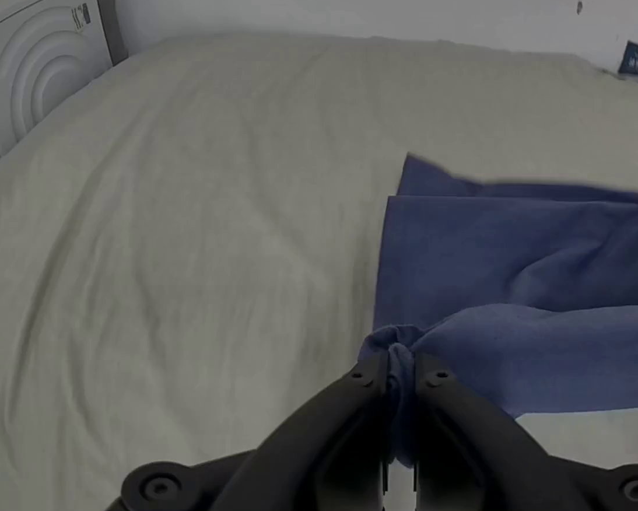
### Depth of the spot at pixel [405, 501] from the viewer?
The spot at pixel [405, 501] sits about 171 millimeters away.

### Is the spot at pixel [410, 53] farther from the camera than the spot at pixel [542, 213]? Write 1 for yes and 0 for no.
1

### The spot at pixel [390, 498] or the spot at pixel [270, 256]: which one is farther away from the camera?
The spot at pixel [270, 256], I'd say.

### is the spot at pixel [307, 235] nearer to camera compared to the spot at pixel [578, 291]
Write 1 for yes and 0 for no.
0

